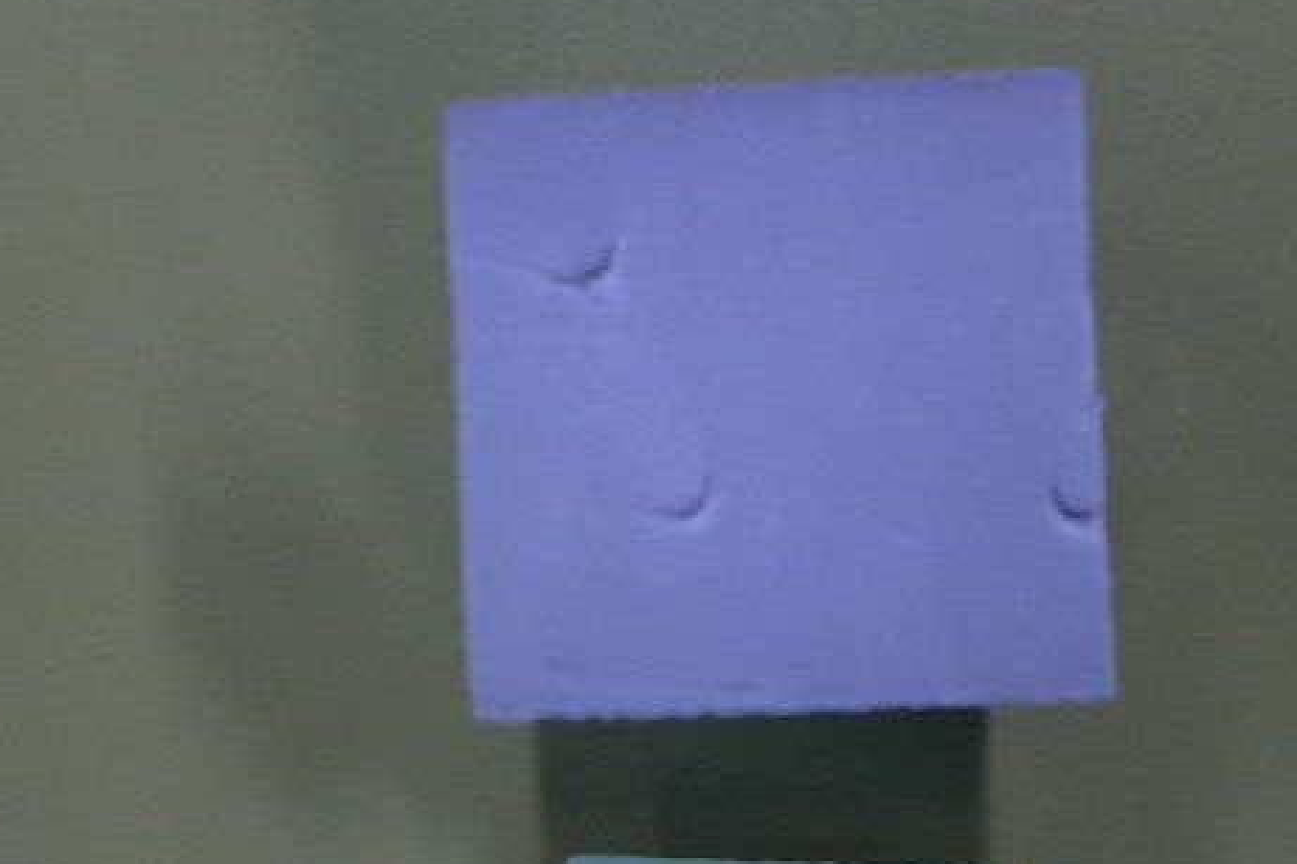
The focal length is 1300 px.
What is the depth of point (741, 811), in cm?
18.3
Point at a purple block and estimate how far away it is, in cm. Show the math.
Pixel: (777, 395)
Edges: (458, 413), (1096, 384)
Apparent span = √((1096 − 458)² + (413 − 384)²) = 639 px
True span ≈ 6.0 cm
Depth = focal length × true span ÷ apparent span = 1300 × 6.0 ÷ 639 = 12.2 cm
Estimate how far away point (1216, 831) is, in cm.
17.9
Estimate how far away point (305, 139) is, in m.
0.185
